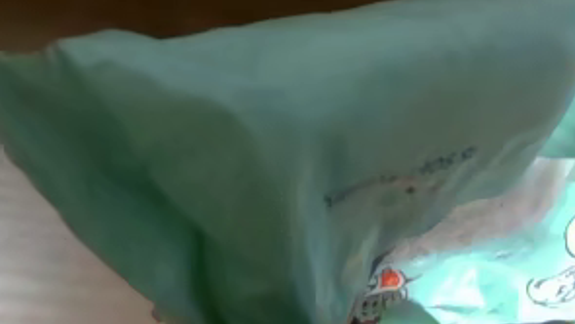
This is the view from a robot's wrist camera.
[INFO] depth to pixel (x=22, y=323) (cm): 14.0
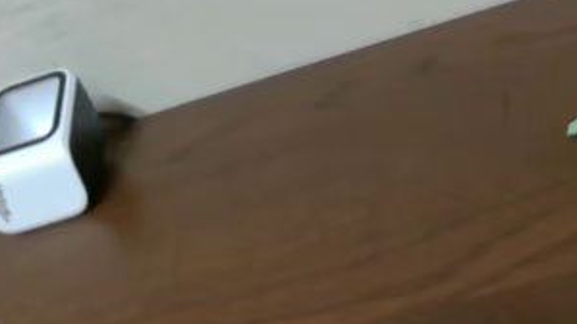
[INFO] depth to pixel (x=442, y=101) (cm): 45.9
